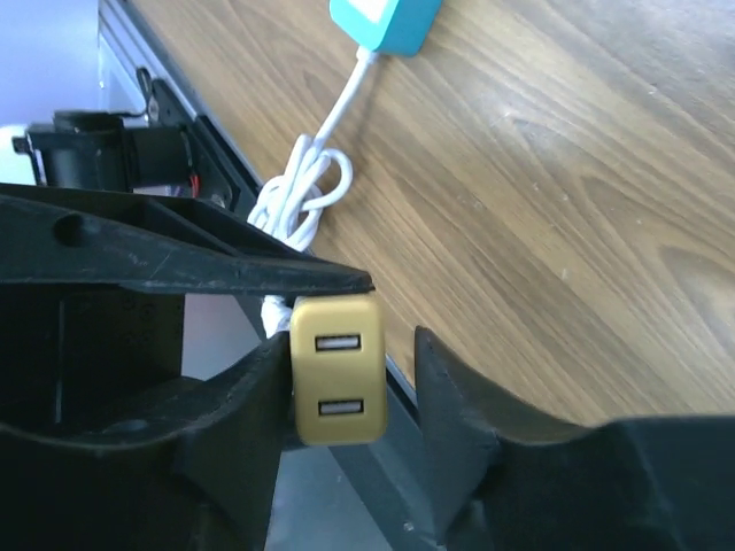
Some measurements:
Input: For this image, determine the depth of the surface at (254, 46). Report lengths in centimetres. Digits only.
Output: 36.7
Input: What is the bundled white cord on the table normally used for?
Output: It is normally used to carry electricity or signals to a device.
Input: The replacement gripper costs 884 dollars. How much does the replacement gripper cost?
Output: 884 dollars
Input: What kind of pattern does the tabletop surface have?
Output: It has a brown wood-grain pattern with wavy lines.
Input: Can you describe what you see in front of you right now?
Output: A small yellowish block-like piece with two slots is in view by my black gripper, near the edge of a wooden table. On the table there is a bundled white cord attached to a teal object at the top of the view. Black mechanical parts are visible off to the left, beyond the table's edge.
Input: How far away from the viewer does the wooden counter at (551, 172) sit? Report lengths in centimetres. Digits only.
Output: 21.7
